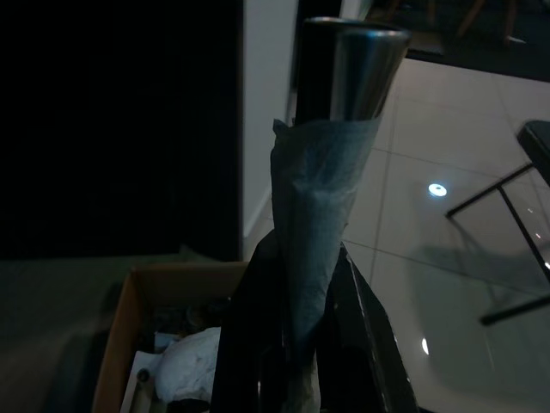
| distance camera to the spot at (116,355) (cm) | 61 |
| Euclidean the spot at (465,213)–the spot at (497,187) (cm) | 15 |
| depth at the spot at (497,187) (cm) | 101 |
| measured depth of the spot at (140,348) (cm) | 70 |
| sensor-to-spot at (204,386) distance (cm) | 59 |
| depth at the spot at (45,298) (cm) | 84 |
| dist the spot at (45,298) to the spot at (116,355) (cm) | 36 |
